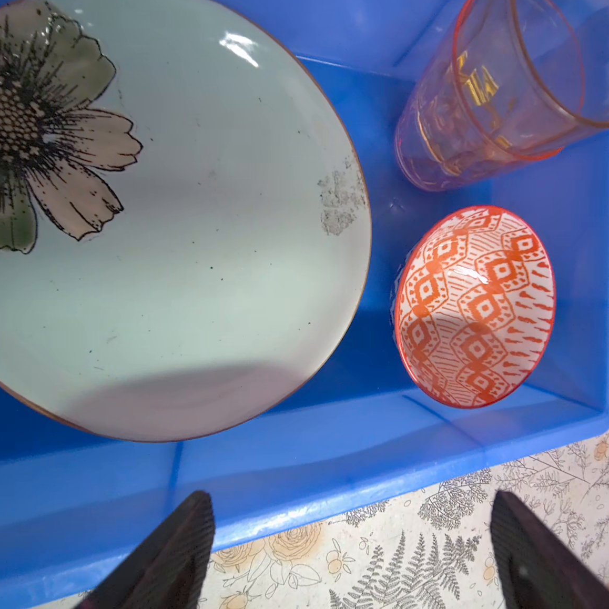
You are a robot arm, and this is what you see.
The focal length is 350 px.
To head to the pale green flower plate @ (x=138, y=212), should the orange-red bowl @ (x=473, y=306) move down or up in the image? Up
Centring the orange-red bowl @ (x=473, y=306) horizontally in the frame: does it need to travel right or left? Left
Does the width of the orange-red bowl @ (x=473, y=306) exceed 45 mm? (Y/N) Y
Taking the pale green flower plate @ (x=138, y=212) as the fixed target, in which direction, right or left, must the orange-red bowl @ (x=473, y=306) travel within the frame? Left
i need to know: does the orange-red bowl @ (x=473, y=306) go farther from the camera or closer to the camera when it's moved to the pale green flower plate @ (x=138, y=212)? Closer
